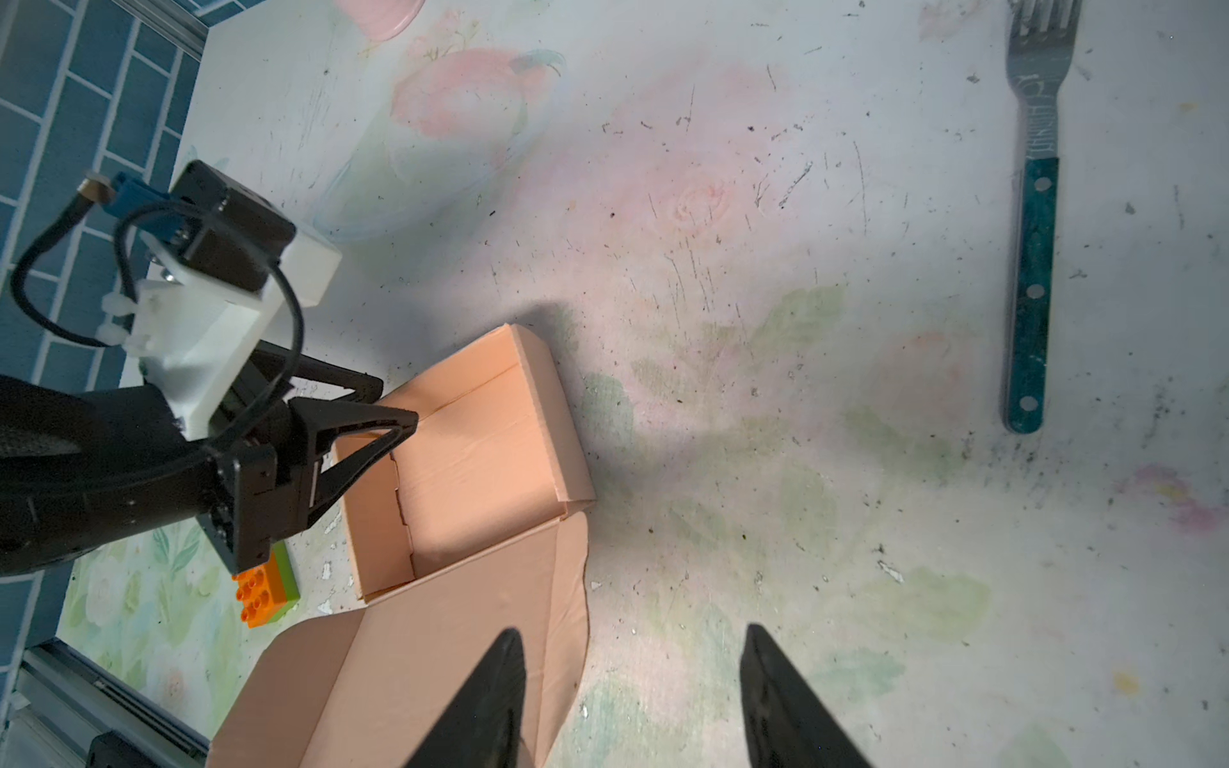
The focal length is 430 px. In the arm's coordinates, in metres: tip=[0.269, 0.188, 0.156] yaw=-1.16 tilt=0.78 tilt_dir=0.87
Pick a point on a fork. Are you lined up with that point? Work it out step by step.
Fork: at (1043, 30)
Going straight down, the gripper lands at: (734, 563)
Gap right in the image ≈ 0.162 m
Gap up in the image ≈ 0.237 m
Image right, in the arm's axes = (cos(yaw), sin(yaw)) = (cos(-1.16), sin(-1.16)) = (0.399, -0.917)
Image up, in the arm's axes = (-sin(yaw), cos(yaw)) = (0.917, 0.399)
Move = gap right * image right + gap up * image up = 0.162 * (0.399, -0.917) + 0.237 * (0.917, 0.399) = (0.282, -0.054) m
Goal = tip + move = (0.269, 0.188) + (0.282, -0.054) = (0.551, 0.134) m
Distance to move = sqrt(0.282^2 + (-0.054)^2) = 0.287 m
Lined up (within 0.02 m)? 0.287 >= 0.02, so no
